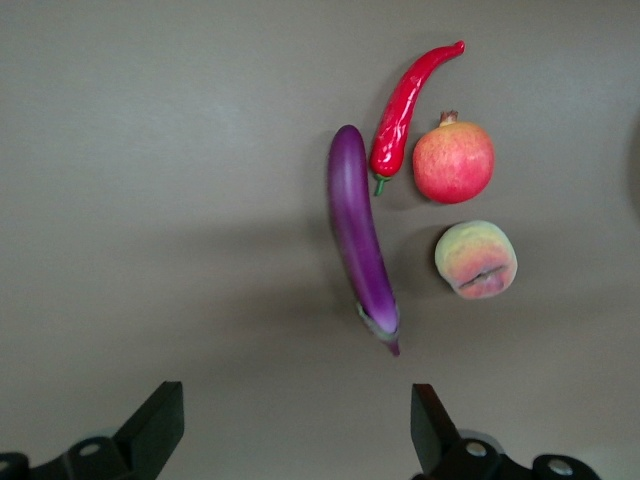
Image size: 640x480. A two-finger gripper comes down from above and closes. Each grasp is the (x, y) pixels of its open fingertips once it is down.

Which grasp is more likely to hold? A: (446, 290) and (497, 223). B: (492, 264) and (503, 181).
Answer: A

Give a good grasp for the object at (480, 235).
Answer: [[448, 292], [499, 225]]

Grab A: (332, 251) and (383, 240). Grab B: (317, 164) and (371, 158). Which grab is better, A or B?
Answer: A

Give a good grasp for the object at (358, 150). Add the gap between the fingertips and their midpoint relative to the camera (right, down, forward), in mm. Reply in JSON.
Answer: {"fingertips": [[333, 258], [385, 243]], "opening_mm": 58, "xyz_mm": [38, 7, 410]}

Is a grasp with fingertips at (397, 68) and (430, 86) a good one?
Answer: Yes

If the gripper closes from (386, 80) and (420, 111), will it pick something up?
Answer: Yes

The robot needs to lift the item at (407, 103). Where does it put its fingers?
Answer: [[383, 85], [421, 111]]

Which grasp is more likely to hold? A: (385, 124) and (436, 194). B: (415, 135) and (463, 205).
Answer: B

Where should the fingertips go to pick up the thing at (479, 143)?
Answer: [[432, 204], [466, 120]]

